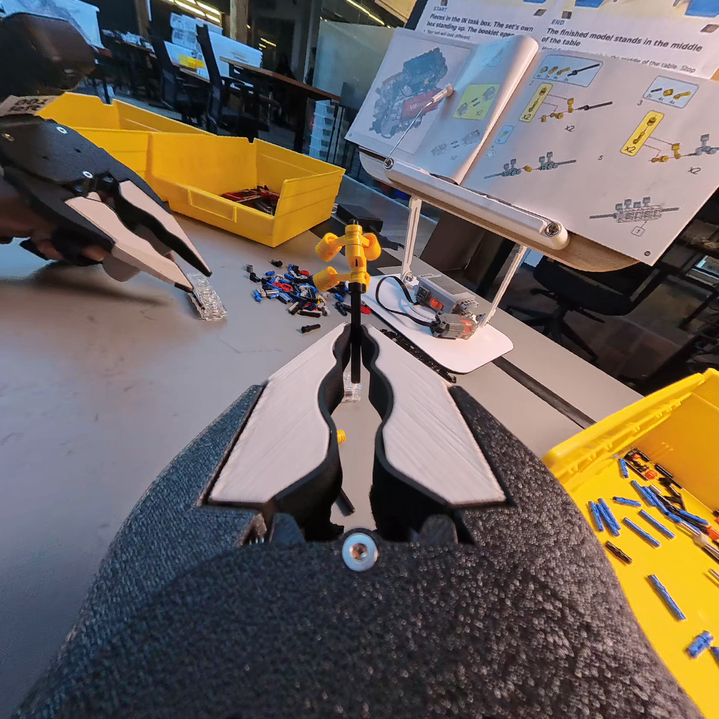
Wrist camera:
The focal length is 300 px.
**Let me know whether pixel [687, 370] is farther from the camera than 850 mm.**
yep

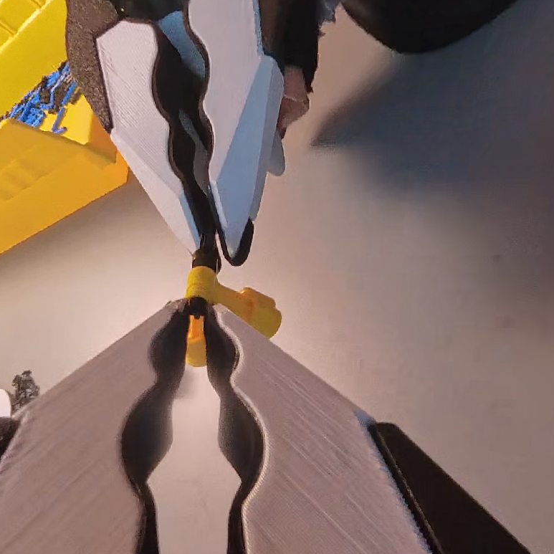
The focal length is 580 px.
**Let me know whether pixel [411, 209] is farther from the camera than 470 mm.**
nope

